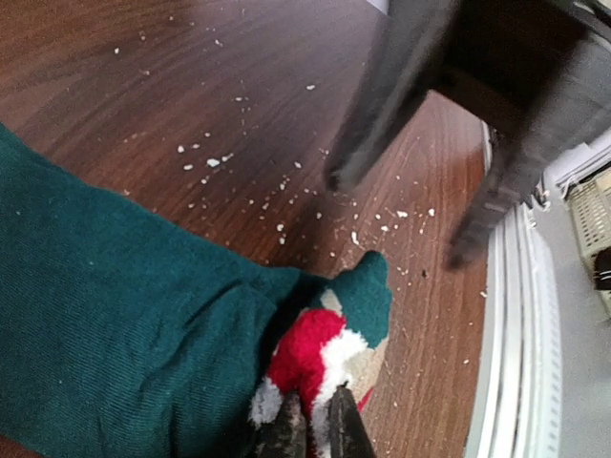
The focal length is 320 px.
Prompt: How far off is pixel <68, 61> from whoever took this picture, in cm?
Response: 10.9 cm

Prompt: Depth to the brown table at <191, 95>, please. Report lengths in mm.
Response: 140 mm

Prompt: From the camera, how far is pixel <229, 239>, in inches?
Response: 4.7 in

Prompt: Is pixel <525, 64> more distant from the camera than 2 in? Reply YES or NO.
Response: YES

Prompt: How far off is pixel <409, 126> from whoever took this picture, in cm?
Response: 24.4 cm

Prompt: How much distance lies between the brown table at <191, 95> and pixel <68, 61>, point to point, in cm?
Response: 7.0 cm

